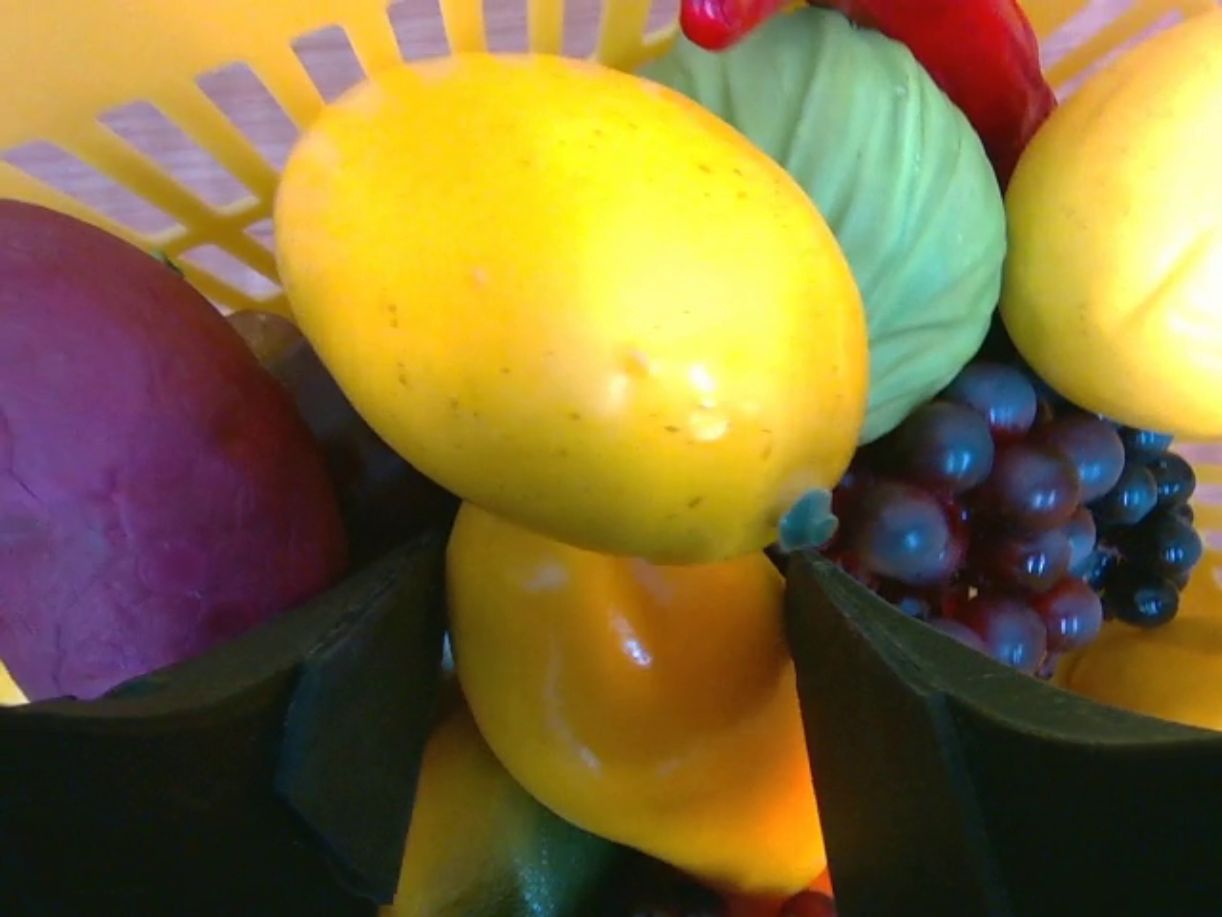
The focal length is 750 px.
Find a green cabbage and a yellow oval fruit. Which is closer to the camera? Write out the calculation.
Green cabbage: at (825, 94), depth: about 12.6 cm
Yellow oval fruit: at (575, 297), depth: about 8.9 cm
Compare the depths: 8.9 < 12.6
Answer: yellow oval fruit
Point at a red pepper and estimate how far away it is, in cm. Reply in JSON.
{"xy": [978, 46], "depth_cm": 15.5}
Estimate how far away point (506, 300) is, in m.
0.089
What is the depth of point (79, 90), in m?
0.098
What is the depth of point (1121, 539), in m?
0.217
